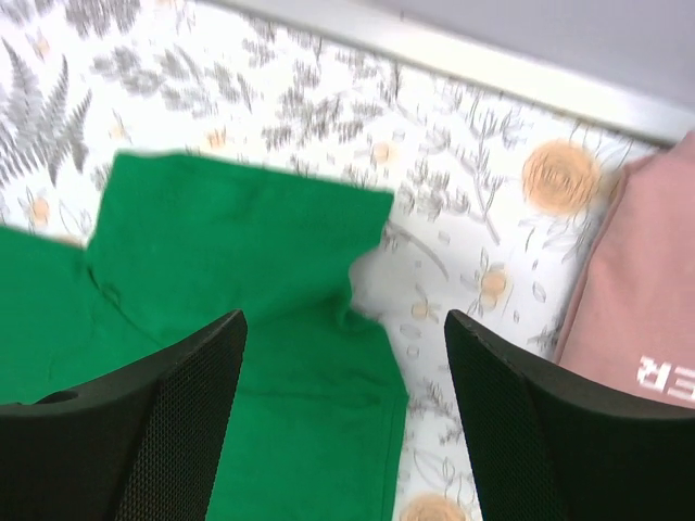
Distance of the surface at (129,66) from the lens? Roughly is fine. Say it as you would aloud. -> Twenty-five centimetres.
Give me the range from the camera to the surface at (468,248). Roughly is fine. Say it as you would aloud. -> Twenty-three centimetres.
How far back from the lens is the surface at (210,121)? Roughly is fine. Say it as you would aloud. -> Twenty-five centimetres.
Estimate depth: the surface at (294,159). Roughly is fine. Say it as you would aloud. -> Twenty-four centimetres.
Compute the norm of the vector from the surface at (468,248) to the surface at (547,39). Roughly is fine. Say it as you would aloud. -> Twelve centimetres.
Need depth of the surface at (166,154) from the camera. Roughly is fine. Say it as you would aloud. -> Twenty-five centimetres.
Tell me the distance between the camera and the surface at (607,166). Roughly is fine. Say it as you would aloud. -> Twenty-two centimetres.
